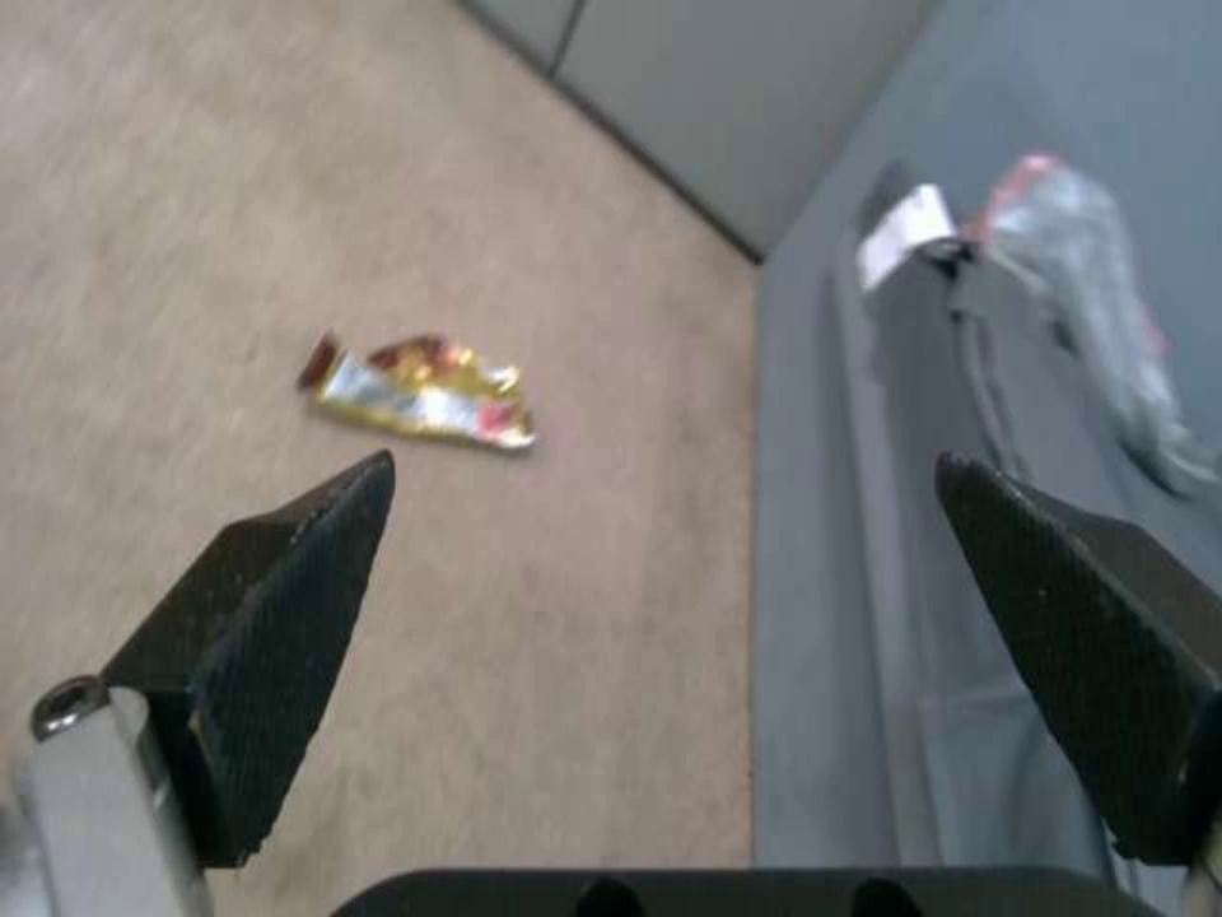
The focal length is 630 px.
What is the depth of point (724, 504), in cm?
78.8
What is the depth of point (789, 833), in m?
0.526
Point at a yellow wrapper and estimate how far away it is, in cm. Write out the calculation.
Position in the image: (420, 394)
Opposite edges: (304, 368), (525, 400)
Size in the image = sqrt((525 - 304)^2 + (400 - 368)^2) = 223 px
Real size ≈ 21.0 cm
Distance = focal length * real size / size in the image = 630 * 21.0 / 223 = 59.3 cm
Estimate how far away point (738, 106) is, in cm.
101.2
